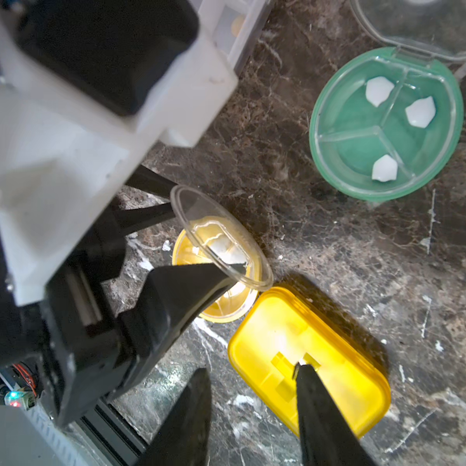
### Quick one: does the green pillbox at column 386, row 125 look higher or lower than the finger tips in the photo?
The green pillbox at column 386, row 125 is higher in the photo.

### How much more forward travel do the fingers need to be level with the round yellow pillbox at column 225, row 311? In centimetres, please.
Approx. 8.9 cm.

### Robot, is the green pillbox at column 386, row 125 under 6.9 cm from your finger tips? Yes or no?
No.

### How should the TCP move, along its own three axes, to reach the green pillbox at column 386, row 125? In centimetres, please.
The TCP reaches the green pillbox at column 386, row 125 after a tool-frame translation of 7.5 cm right, 7.2 cm up and 9.8 cm forward.

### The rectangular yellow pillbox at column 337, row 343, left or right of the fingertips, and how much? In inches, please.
2.0 in right.

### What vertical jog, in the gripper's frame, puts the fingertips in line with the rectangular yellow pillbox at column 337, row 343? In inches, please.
For the arm to point straight at the rectangular yellow pillbox at column 337, row 343, its up/down shift in gripper coordinates is 1.7 in down.

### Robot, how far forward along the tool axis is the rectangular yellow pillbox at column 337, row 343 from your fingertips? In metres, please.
Approx. 0.055 m.

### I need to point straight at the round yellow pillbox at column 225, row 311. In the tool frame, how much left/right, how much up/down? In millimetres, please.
To center the round yellow pillbox at column 225, row 311 on the tool axis, the gripper moves 23 mm left and 50 mm down.

